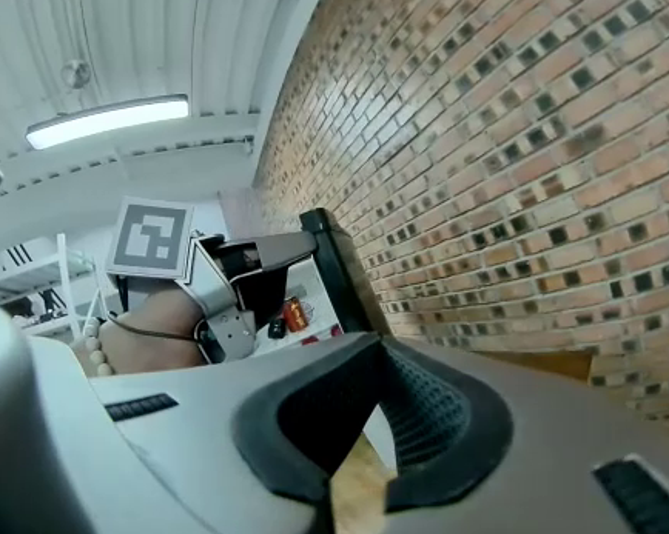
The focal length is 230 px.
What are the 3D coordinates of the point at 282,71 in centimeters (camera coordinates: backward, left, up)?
(-128.1, 43.0, 131.9)

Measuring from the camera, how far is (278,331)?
820 mm

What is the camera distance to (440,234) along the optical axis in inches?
28.90

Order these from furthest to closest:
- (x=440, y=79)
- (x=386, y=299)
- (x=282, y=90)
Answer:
(x=282, y=90) > (x=386, y=299) > (x=440, y=79)

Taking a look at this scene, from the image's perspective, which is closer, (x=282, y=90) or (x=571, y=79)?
(x=571, y=79)

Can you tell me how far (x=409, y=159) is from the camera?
722mm

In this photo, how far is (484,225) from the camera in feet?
1.90

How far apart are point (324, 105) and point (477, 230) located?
97.4 cm

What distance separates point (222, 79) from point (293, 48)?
0.86 meters

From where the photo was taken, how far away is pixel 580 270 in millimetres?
386

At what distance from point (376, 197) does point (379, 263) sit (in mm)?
321

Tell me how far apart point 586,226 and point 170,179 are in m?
3.08

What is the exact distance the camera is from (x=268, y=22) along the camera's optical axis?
112.2 centimetres

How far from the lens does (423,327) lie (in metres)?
0.99

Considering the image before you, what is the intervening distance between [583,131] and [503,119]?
0.670 ft

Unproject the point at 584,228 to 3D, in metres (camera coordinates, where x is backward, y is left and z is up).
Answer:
(-0.345, -0.572, 0.057)

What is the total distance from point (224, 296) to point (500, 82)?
2.318 ft

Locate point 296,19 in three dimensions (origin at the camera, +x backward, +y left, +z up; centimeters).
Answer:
(-95.5, 33.0, 148.1)

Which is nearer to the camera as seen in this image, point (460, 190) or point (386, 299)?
point (460, 190)

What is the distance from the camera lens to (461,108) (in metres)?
0.49

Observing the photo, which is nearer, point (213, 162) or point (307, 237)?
point (307, 237)

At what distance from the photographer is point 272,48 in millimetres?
1372

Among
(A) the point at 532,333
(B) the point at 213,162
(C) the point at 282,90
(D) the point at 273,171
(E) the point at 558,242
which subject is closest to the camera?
(E) the point at 558,242
